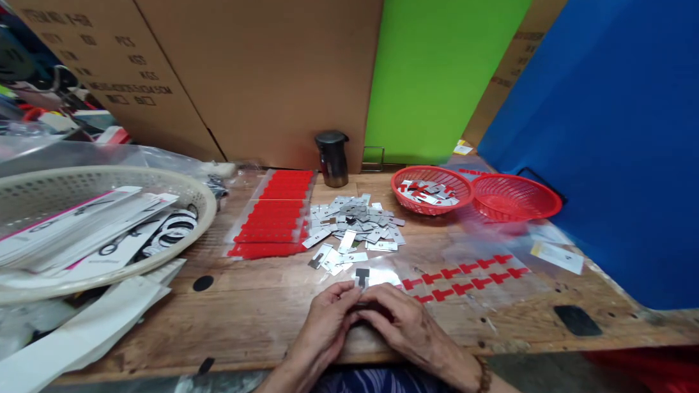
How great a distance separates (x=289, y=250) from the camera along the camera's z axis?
1.380 feet

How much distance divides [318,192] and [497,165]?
0.56 metres

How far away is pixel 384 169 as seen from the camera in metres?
0.65

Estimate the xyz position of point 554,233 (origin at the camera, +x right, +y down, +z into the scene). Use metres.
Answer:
(0.460, 0.110, 0.446)

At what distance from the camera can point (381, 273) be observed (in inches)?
14.86

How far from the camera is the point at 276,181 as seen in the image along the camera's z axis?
0.59m

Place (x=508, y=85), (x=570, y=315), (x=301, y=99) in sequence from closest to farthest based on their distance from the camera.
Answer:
(x=570, y=315) < (x=301, y=99) < (x=508, y=85)

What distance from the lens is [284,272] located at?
1.273 ft

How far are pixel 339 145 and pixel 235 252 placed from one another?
15.31 inches

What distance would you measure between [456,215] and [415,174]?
0.18m

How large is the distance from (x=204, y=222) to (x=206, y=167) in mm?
324

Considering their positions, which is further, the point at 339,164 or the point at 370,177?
the point at 370,177

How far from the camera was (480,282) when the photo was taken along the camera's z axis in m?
0.36

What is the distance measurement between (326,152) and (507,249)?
0.48 m

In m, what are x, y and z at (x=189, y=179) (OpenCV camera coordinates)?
(-0.369, -0.052, 0.463)

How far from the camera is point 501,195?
52.2 centimetres

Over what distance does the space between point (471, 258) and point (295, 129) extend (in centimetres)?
56.5

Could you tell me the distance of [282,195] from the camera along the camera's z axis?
53.8 cm

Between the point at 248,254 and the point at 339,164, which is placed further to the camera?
the point at 339,164

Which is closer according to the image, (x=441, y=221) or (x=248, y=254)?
(x=248, y=254)

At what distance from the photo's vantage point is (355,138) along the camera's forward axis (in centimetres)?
51.7

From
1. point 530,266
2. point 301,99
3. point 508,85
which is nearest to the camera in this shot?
point 530,266

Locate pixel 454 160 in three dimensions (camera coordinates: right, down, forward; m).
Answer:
(0.372, -0.171, 0.697)
